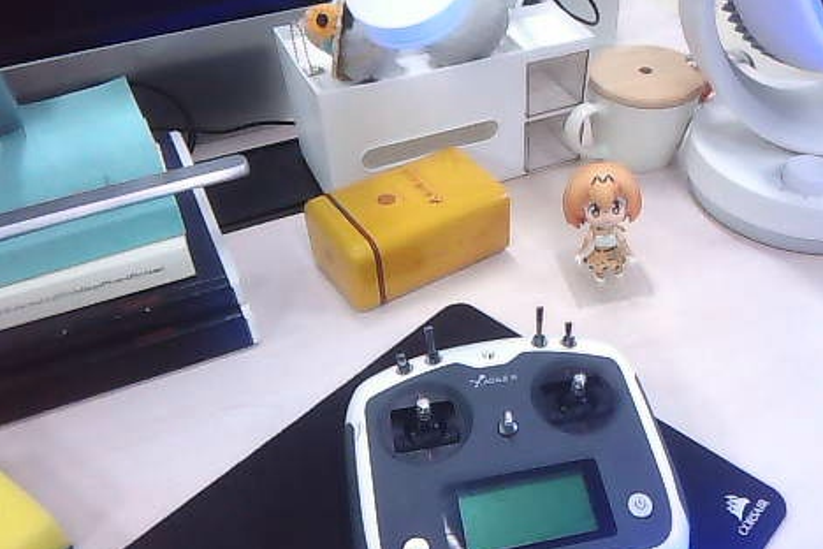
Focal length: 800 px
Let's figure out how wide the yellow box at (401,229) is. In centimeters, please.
Roughly 9.0 centimeters.
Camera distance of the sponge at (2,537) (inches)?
Roughly 16.5 inches.
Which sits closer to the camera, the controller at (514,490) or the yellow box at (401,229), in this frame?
The controller.
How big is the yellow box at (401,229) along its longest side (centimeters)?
Roughly 15.2 centimeters.
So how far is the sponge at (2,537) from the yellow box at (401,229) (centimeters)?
Roughly 29.6 centimeters.
